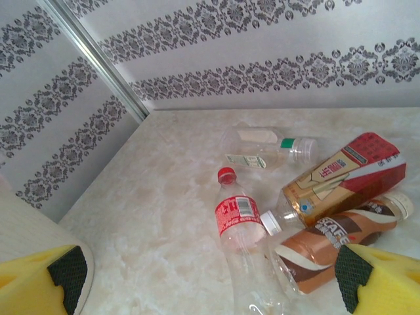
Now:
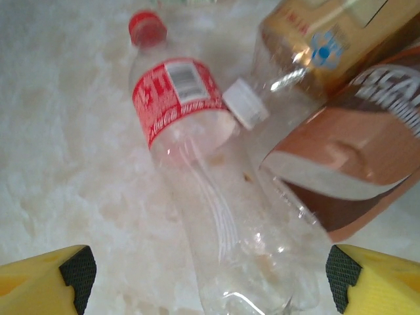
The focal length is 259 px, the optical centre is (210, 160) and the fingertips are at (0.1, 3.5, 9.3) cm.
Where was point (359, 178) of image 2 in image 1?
[311, 260]
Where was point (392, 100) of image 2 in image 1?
[326, 231]
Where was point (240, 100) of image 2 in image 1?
[268, 220]
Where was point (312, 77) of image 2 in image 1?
[300, 216]
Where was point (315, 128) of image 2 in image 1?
[297, 238]
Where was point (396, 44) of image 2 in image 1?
[337, 209]
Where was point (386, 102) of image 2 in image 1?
[324, 231]
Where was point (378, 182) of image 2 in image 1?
[318, 263]
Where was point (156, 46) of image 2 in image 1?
[230, 185]
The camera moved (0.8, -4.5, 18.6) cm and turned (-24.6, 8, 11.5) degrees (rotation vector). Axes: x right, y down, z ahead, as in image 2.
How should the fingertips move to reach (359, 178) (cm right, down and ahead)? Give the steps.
Match in image 1: (311, 260)
Lens distortion: small
Corrected for the turn = (311, 260) rotated by (24.6, -8, -11.5) degrees = (272, 127)
Disparity in x = 272 − 359 = -87 px
Pixels from centre = 272 − 210 = 62 px
Depth = (focal length × move right − pixels from centre × move ahead) ÷ disparity = (259 × 0.8 − 62 × 18.6) ÷ (-87) = (207.2 − 1153.2) ÷ (-87) = -946 ÷ (-87) = 10.9 cm
Right of the camera = (x − centre x) × depth ÷ focal length = (359 − 210) × 10.9 ÷ 259 = 6.3 cm
Down from the camera = (y − centre y) × depth ÷ focal length = (178 − 160) × 10.9 ÷ 259 = 0.8 cm
From the fingertips = (right, down, depth) − fingertips = (6.3, 0.8, 10.9) − (0.1, 3.5, 9.3) = (6.2, -2.7, 1.6) cm
Is that point where the fingertips would close? no
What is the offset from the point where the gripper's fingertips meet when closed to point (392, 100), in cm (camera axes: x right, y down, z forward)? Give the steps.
Match in image 1: (326, 231)
Lens distortion: small
Corrected for the turn = (326, 231) rotated by (24.6, -8, -11.5) degrees = (284, 98)
Disparity in x = 284 − 392 = -108 px
Pixels from centre = 284 − 210 = 74 px
Depth = (focal length × move right − pixels from centre × move ahead) ÷ disparity = (259 × 0.8 − 74 × 18.6) ÷ (-108) = (207.2 − 1376.4) ÷ (-108) = -1169.2 ÷ (-108) = 10.8 cm
Right of the camera = (x − centre x) × depth ÷ focal length = (392 − 210) × 10.8 ÷ 259 = 7.6 cm
Down from the camera = (y − centre y) × depth ÷ focal length = (100 − 160) × 10.8 ÷ 259 = -2.5 cm
From the fingertips = (right, down, depth) − fingertips = (7.6, -2.5, 10.8) − (0.1, 3.5, 9.3) = (7.5, -6.0, 1.5) cm
Is that point where the fingertips would close? no
